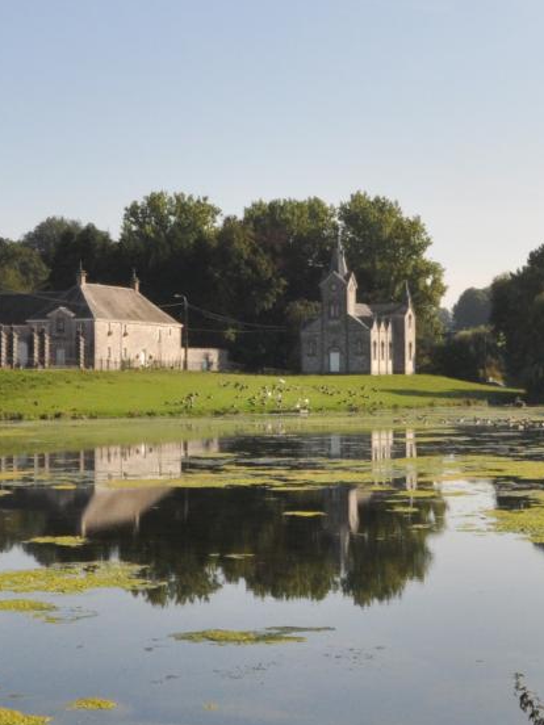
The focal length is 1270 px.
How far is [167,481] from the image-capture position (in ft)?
104

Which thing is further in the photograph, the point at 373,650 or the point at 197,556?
the point at 197,556

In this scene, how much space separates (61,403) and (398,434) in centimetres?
2225

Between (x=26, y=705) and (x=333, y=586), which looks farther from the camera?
(x=333, y=586)

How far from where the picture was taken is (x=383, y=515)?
24709mm

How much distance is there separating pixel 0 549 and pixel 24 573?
96.3 inches

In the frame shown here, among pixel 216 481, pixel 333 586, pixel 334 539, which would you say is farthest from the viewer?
pixel 216 481

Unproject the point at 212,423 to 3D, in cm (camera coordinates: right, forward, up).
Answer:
(-298, 6322, -305)

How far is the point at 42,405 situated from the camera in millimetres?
68098

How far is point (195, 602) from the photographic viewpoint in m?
16.2

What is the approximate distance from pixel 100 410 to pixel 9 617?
2098 inches

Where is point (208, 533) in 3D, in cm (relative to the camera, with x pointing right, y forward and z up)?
(-112, 2226, -302)

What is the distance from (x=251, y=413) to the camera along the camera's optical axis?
247 feet

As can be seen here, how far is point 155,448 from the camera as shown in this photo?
1754 inches

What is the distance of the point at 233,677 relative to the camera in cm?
1233

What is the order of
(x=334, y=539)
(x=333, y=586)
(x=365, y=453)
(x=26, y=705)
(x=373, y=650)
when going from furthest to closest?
(x=365, y=453)
(x=334, y=539)
(x=333, y=586)
(x=373, y=650)
(x=26, y=705)

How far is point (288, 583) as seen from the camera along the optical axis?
17.5 metres

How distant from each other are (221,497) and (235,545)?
7.19 m

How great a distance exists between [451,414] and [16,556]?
59778mm

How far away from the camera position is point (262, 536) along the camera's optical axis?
21.9 metres

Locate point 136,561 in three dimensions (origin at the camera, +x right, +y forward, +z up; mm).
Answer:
(-2092, 19385, -3063)

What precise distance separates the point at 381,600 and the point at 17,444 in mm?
30725
